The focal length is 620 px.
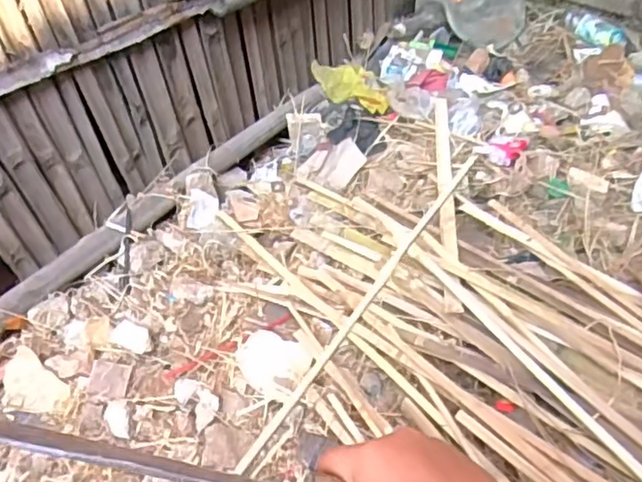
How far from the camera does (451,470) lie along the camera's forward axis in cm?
35.9

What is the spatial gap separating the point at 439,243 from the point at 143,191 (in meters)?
0.52

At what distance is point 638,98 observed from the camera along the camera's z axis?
4.004 feet

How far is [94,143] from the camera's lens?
1000 millimetres

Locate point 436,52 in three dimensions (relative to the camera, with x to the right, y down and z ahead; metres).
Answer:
(0.265, -0.435, 1.427)

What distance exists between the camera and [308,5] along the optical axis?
127.1 cm

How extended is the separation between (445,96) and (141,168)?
635 millimetres

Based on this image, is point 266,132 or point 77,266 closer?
point 77,266

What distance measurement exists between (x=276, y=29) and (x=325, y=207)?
0.39m

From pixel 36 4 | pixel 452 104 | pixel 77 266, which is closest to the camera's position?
pixel 36 4

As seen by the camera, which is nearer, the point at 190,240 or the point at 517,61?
the point at 190,240

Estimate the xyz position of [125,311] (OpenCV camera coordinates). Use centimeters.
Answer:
(-29.8, 10.8, 94.7)

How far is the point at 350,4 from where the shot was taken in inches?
54.66

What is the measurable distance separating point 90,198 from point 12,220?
0.420 feet

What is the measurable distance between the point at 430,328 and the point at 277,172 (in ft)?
1.53

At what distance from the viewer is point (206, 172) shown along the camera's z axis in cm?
112.4

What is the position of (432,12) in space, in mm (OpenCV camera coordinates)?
(263, -539, 1462)

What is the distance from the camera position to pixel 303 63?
132.6 centimetres

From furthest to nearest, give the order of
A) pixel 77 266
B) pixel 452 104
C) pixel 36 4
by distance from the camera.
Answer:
pixel 452 104, pixel 77 266, pixel 36 4

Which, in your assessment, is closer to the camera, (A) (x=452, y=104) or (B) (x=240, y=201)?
(B) (x=240, y=201)

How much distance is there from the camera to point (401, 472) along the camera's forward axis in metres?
0.35

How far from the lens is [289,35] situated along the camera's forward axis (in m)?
1.26

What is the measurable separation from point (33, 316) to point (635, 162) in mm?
1060
